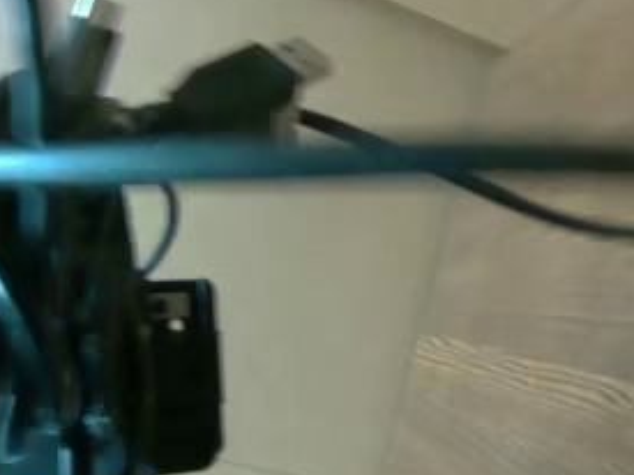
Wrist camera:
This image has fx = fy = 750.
Measured in 3D, the distance from the spot at pixel x=284, y=192 to the spot at pixel x=356, y=432 is 33.0cm.
The spot at pixel x=3, y=35 is at a depth of 97.4cm.
The depth of the spot at pixel x=162, y=420 is 24.8cm.
Along the camera's viewing axis, the spot at pixel x=284, y=192 is 99.7cm out.
Weighing the spot at pixel x=572, y=372 against the spot at pixel x=356, y=432 for camera distance, the nearer is the spot at pixel x=572, y=372.
Taking depth into account, the spot at pixel x=572, y=372 and the spot at pixel x=3, y=35 are 79.9cm apart.
As far as I can tell, the spot at pixel x=432, y=330 is 93.2cm from the camera.
